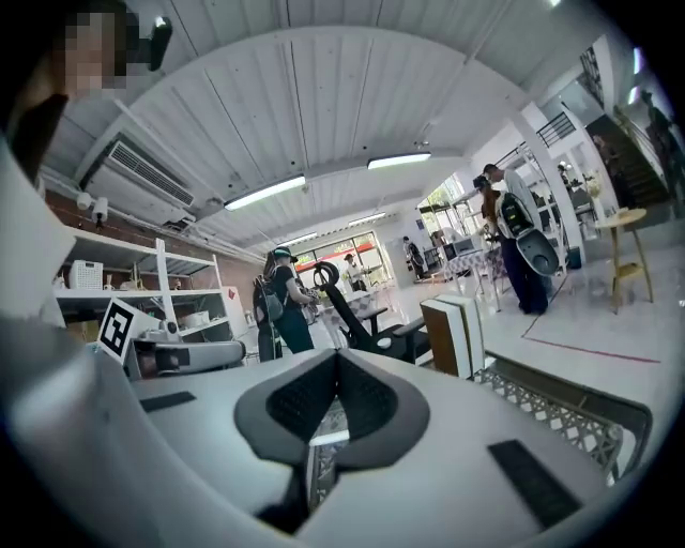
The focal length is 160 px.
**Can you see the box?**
yes

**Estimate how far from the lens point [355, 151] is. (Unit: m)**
approx. 2.23 metres

